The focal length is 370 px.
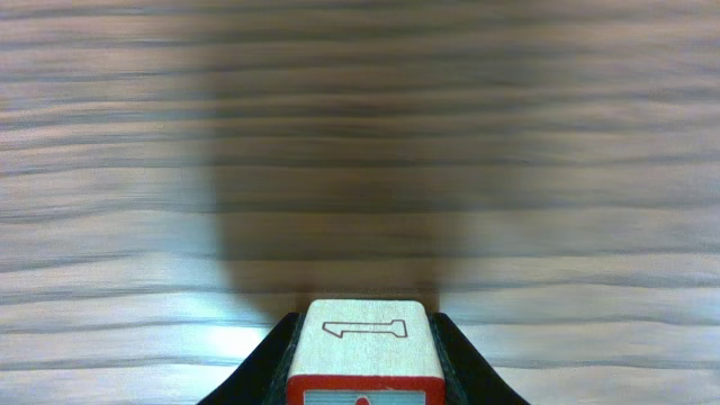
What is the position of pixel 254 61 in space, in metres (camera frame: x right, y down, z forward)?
(-0.023, -0.031, 0.079)

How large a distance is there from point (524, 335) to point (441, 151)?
0.191 ft

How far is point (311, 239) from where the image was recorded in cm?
9.1

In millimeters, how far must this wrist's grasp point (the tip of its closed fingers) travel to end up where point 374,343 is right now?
20

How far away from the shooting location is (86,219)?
0.283ft

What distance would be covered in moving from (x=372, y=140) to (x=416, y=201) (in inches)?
0.73

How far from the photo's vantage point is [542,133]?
0.086 metres

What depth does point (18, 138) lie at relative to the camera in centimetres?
8.0

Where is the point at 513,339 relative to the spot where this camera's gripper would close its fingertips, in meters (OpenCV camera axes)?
(0.043, 0.004, 0.006)

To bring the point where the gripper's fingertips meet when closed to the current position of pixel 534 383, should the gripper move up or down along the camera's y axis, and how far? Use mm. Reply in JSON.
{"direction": "down", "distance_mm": 19}

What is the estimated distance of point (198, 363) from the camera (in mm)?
99

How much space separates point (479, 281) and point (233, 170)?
0.068 meters

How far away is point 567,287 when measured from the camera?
0.098m

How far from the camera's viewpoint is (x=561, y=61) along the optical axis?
0.268 ft

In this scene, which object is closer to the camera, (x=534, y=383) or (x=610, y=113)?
(x=610, y=113)

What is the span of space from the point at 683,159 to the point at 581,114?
0.099 feet

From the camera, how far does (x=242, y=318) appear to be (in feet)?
0.314

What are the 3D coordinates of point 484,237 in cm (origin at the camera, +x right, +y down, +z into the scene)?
(3.1, 0.9, 9.3)

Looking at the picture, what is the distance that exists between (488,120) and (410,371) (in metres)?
0.057

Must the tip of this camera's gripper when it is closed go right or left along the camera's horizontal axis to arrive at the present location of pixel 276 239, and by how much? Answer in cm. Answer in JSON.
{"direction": "left", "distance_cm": 2.0}

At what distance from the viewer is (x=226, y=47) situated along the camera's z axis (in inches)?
3.05

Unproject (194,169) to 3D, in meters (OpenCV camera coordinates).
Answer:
(-0.039, -0.008, 0.084)

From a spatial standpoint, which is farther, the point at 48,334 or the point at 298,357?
the point at 48,334
